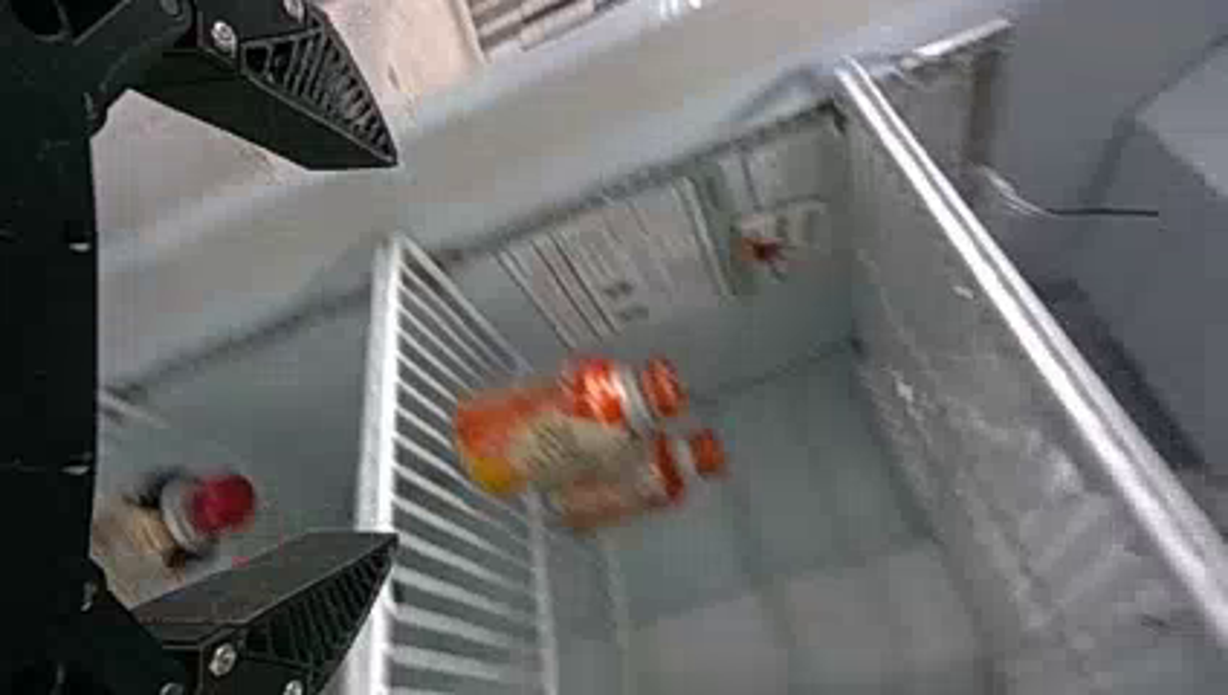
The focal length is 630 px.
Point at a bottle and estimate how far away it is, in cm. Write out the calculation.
Position in the image: (543, 432)
Endpoints: (464, 458), (682, 386)
Apparent span = √((682 - 464)² + (458 - 386)²) = 230 px
Real span ≈ 13.0 cm
Distance from the camera = focal length · real span / apparent span = 630 · 13.0 / 230 = 35.6 cm
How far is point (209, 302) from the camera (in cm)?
42.4
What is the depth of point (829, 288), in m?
0.526
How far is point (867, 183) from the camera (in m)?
0.376
